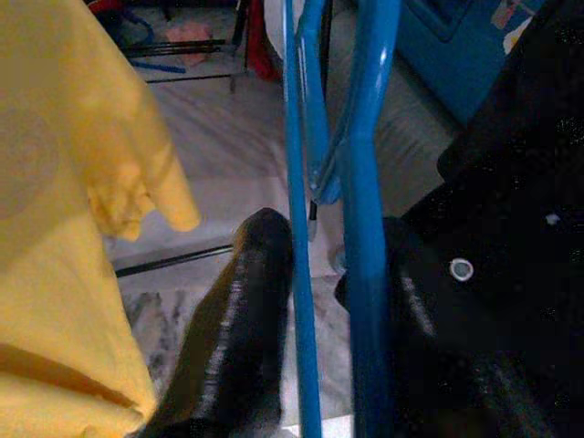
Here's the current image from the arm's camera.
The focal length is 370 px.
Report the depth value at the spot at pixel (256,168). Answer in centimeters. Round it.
99cm
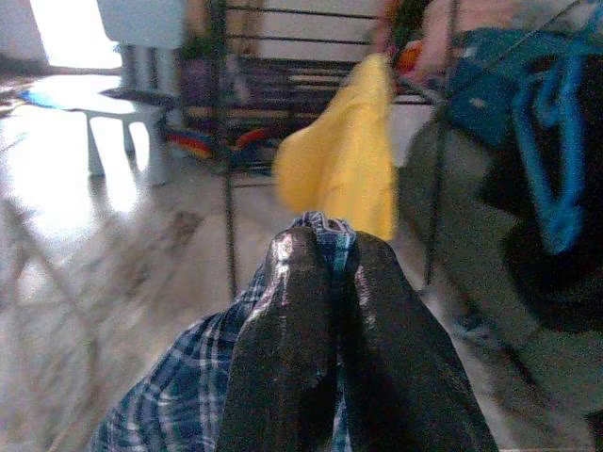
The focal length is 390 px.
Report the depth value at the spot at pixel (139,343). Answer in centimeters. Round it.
88cm
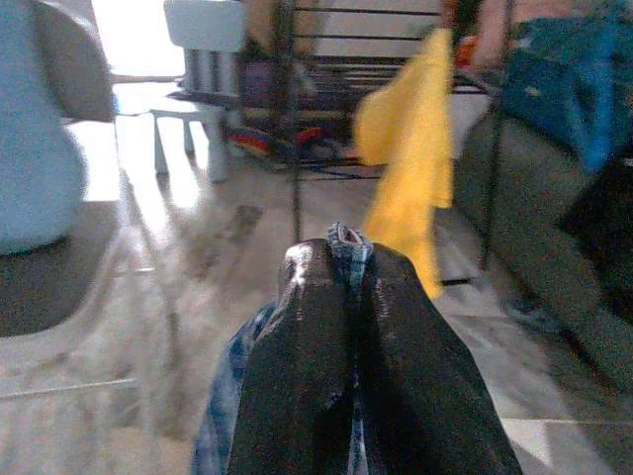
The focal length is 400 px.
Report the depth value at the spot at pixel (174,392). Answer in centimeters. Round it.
85cm
